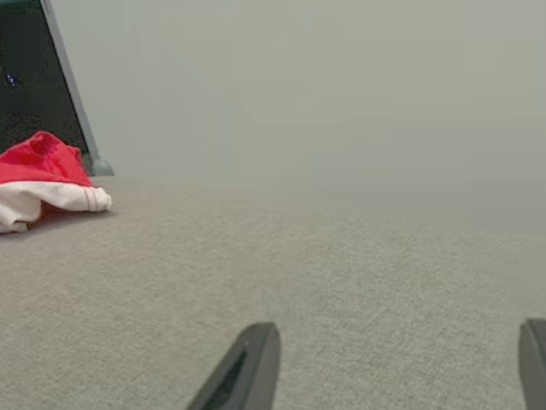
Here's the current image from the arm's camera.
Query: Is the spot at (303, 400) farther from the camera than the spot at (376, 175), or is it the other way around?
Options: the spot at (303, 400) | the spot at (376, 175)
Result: the spot at (376, 175)
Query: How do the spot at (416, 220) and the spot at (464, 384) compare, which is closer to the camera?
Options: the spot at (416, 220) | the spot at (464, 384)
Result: the spot at (464, 384)
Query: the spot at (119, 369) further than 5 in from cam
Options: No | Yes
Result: Yes
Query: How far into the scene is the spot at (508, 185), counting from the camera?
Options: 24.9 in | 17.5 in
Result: 24.9 in
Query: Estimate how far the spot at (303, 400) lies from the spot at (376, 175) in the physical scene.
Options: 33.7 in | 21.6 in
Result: 21.6 in
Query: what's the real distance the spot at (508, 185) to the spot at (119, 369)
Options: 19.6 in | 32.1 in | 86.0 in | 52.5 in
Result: 19.6 in
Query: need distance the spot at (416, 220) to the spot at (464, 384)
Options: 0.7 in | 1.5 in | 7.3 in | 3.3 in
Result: 7.3 in
